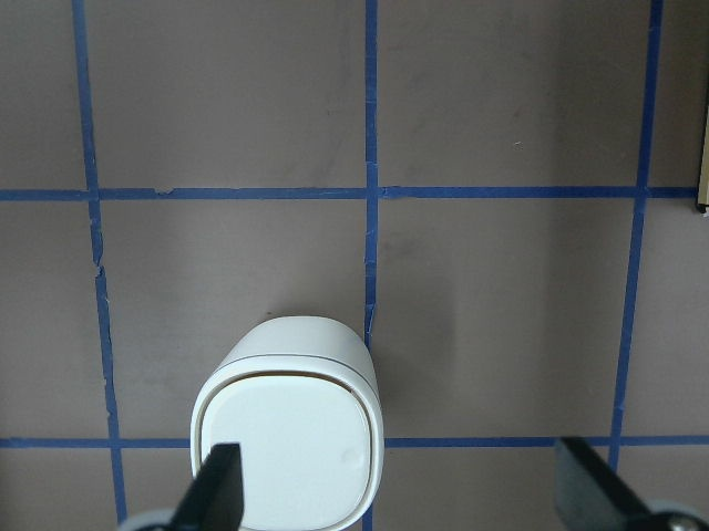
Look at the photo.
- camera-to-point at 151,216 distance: 44.9 cm
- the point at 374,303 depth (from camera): 46.6 cm
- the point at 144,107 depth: 43.2 cm
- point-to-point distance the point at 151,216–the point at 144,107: 9.2 cm
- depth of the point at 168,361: 47.4 cm
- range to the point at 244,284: 46.2 cm
